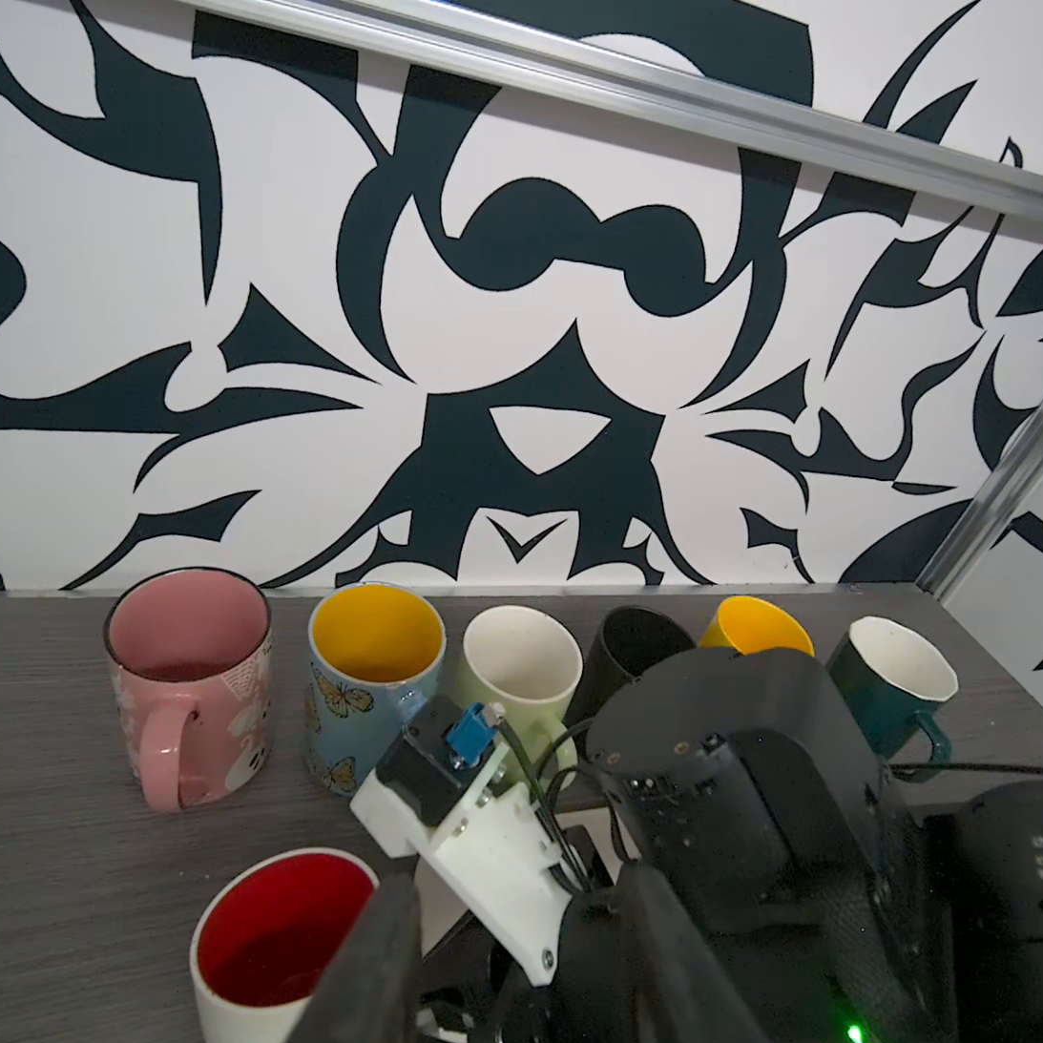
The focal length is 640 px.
If the black mug near (640, 637) stays put, which way does the pink mug near (189, 626) go to reach it, right or left?
=> right
Compared with the dark green mug near (883, 685), is the black mug near (640, 637) further right or left in the photo?
=> left
